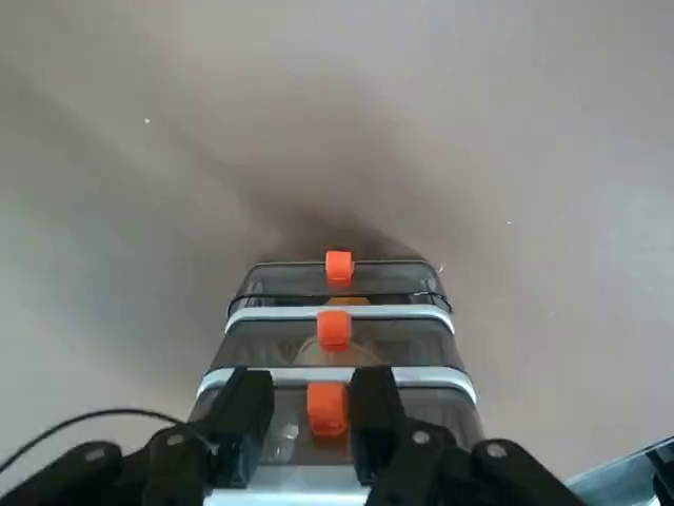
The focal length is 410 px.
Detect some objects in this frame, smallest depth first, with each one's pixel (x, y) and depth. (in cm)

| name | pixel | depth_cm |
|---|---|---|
| clear plastic container | [289, 440] | 16.0 |
| clear plastic container | [422, 342] | 20.8 |
| clear plastic container | [378, 281] | 24.9 |

